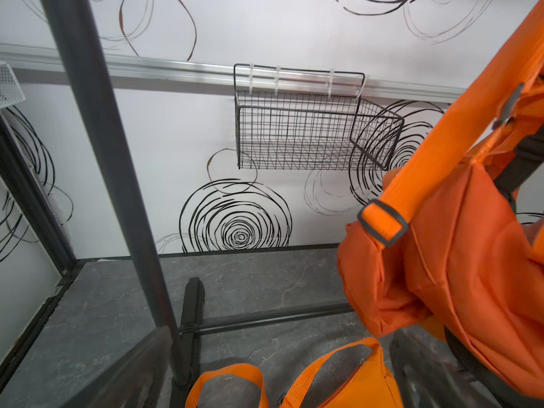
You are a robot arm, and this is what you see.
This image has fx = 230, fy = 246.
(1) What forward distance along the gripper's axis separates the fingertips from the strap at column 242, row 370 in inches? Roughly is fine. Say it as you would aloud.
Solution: seven inches
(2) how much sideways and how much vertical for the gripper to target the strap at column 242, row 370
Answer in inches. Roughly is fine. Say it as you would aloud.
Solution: three inches left, then thirteen inches down
